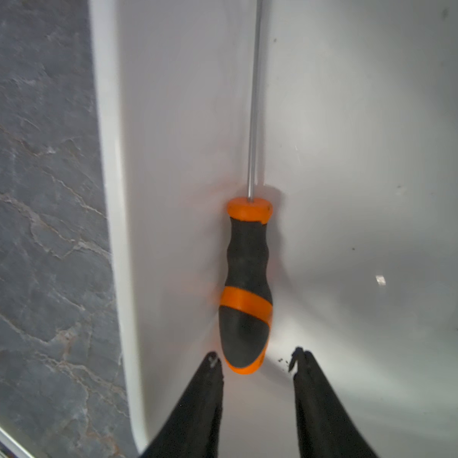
[request] whats the distance to the screwdriver from the gripper fingers
Roughly is fine.
[reply] 3 cm.
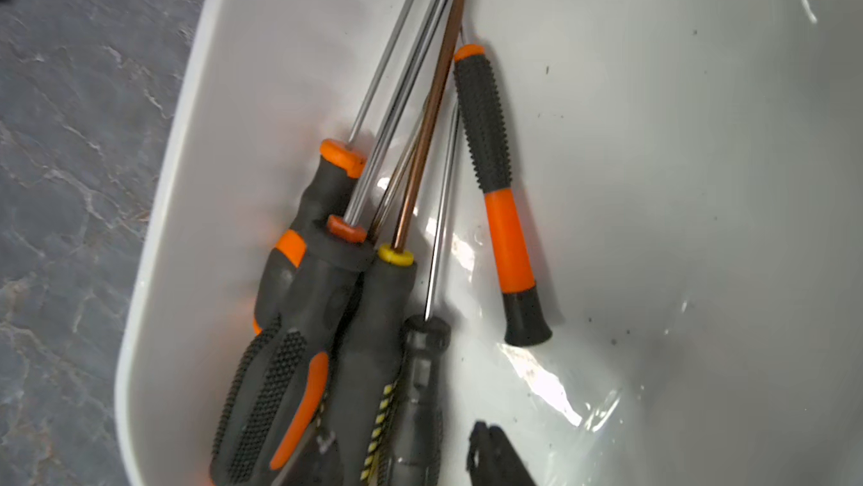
[request] whats the distance to the screwdriver near (278, 385) from the gripper fingers
Roughly is fine.
[reply] 6 cm.
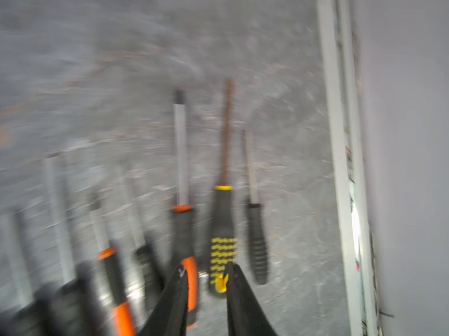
[request] whats the distance to the orange-collared chrome-shafted screwdriver near (182, 214) from the gripper fingers
Roughly is fine.
[reply] 7 cm.
